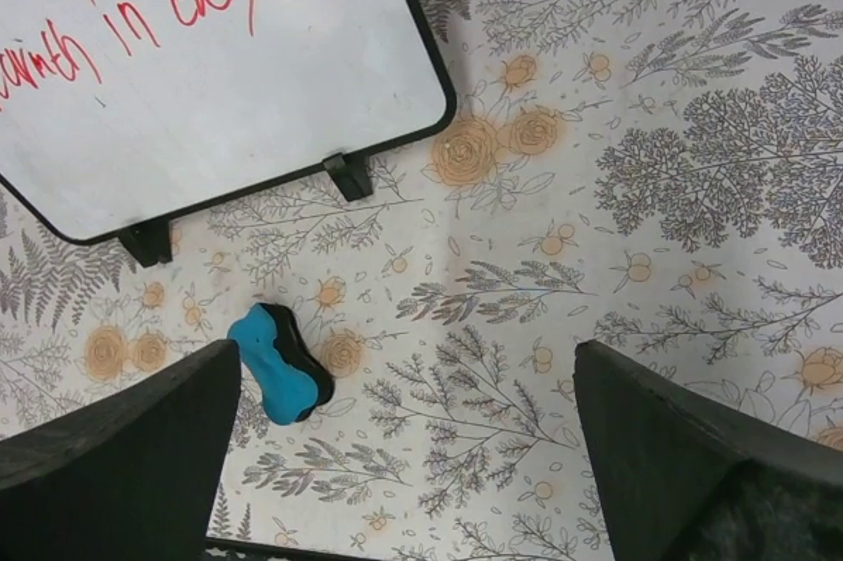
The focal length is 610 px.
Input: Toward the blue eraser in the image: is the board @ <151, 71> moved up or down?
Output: down
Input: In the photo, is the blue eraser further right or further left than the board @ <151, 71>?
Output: right
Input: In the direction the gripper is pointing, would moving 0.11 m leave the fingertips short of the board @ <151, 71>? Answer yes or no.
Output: yes
